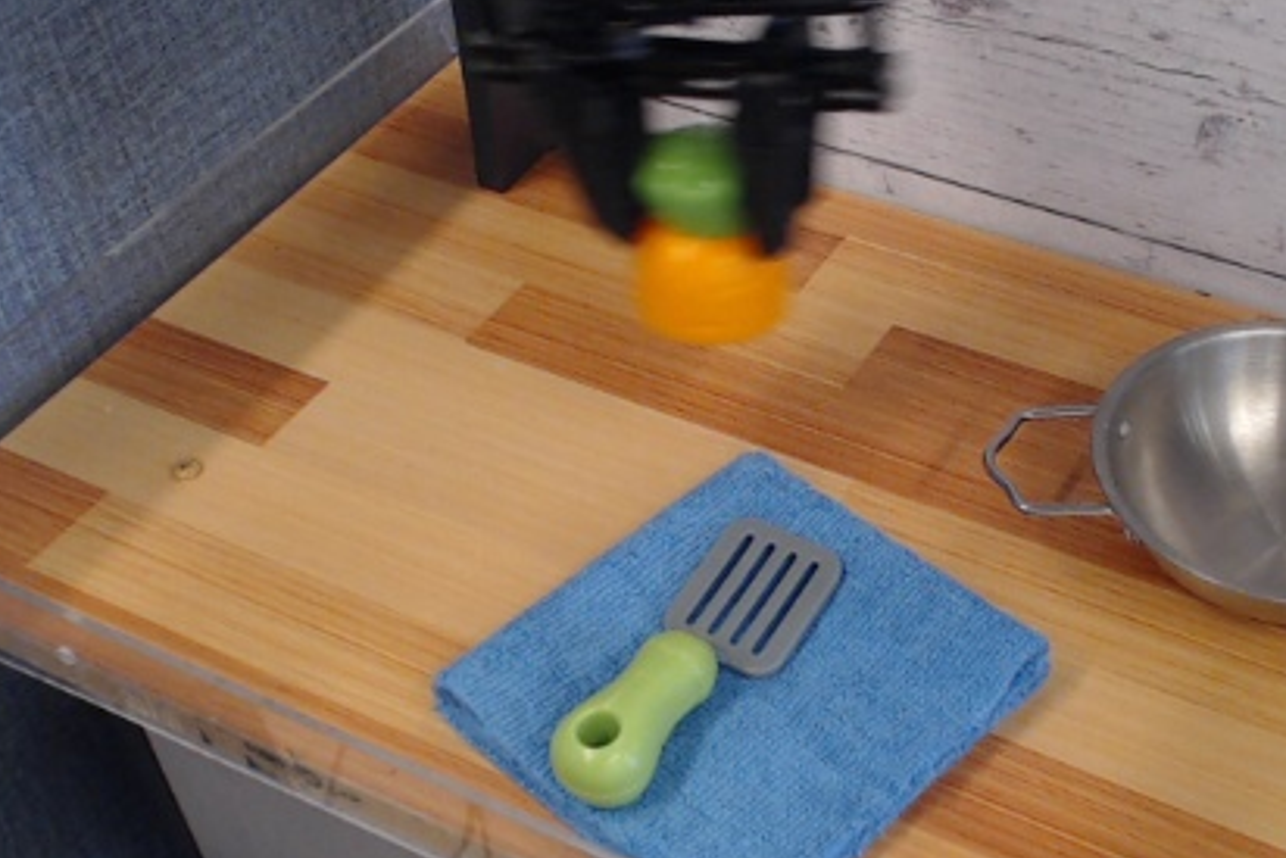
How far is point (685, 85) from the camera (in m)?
0.438
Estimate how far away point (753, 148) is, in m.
0.433
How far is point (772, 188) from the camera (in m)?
0.440
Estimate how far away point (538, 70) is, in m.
0.434
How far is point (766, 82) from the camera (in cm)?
41.9
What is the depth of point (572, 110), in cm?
44.0
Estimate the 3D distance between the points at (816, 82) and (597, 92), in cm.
5.4
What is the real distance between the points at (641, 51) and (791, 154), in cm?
4.2
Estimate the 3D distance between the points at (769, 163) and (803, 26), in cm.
3.2
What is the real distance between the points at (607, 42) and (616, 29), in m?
0.006
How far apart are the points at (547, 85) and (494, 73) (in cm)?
2.1
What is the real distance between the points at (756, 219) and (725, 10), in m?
0.054
